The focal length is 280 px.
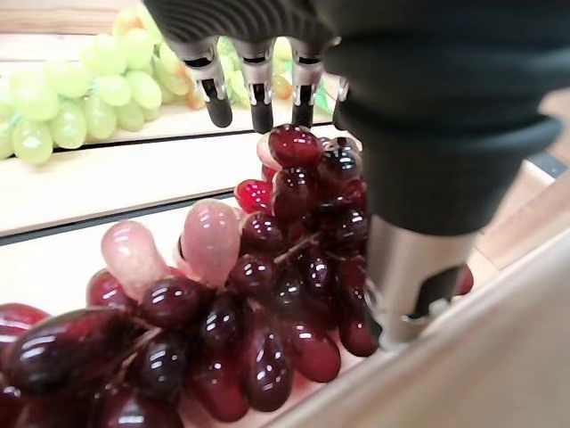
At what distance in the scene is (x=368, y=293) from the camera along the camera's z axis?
0.09 m

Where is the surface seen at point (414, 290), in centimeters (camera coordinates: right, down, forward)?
(3.4, 1.7, 7.8)

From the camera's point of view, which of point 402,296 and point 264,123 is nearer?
point 402,296

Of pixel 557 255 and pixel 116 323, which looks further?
pixel 557 255

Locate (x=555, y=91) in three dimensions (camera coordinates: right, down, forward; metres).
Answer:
(0.047, -0.025, 0.050)

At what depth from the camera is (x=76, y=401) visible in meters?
0.08

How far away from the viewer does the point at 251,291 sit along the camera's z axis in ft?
0.36

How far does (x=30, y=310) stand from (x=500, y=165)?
0.486 feet

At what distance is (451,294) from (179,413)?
98 mm

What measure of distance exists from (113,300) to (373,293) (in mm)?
93

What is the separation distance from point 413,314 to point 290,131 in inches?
3.79

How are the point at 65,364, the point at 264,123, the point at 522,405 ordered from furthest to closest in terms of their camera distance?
the point at 264,123 > the point at 522,405 > the point at 65,364

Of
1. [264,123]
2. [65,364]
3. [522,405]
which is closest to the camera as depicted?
[65,364]

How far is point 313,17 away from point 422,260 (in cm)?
7.1

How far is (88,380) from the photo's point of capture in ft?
0.27

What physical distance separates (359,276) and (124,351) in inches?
3.53

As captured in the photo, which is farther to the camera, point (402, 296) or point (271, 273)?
point (271, 273)

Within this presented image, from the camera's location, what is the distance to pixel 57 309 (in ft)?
0.47

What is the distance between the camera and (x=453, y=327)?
117 mm

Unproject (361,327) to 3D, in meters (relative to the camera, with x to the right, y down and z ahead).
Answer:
(0.028, 0.039, 0.112)

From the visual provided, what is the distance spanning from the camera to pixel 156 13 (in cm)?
8.0

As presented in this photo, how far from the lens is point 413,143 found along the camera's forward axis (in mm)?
55

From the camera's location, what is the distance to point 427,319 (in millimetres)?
85
